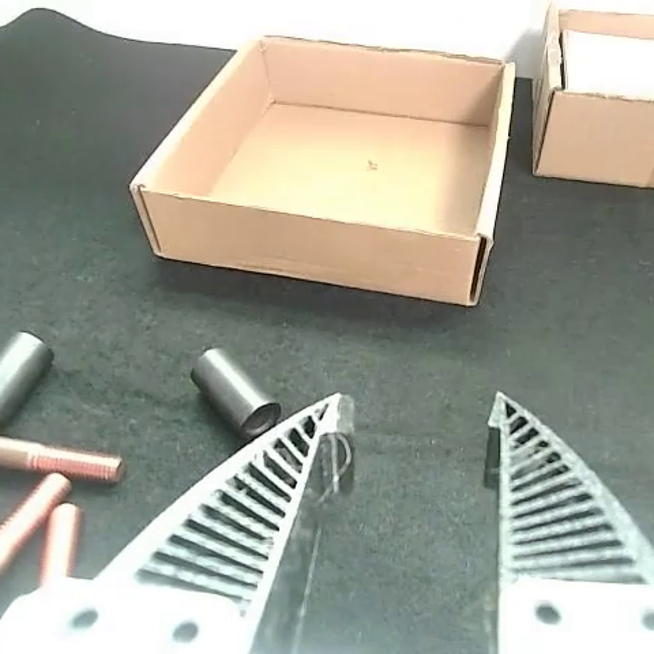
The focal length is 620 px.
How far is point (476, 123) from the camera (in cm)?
36.7
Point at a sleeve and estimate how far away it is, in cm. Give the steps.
Position in the image: (235, 393)
Edge pixels: (217, 410), (249, 377)
Span in the image = sqrt((249 - 217)^2 + (410 - 377)^2) = 46 px
Physical span: about 1.7 cm
Distance from the camera = focal length * physical span / span in the image = 620 * 1.7 / 46 = 22.9 cm
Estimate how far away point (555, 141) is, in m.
0.32
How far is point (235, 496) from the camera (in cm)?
9.9
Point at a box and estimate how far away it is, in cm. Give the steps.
Position in the image: (316, 251)
Edge pixels: (171, 129), (500, 181)
Span in the image = sqrt((500 - 171)^2 + (181 - 129)^2) = 333 px
Physical span: about 15.3 cm
Distance from the camera = focal length * physical span / span in the image = 620 * 15.3 / 333 = 28.5 cm
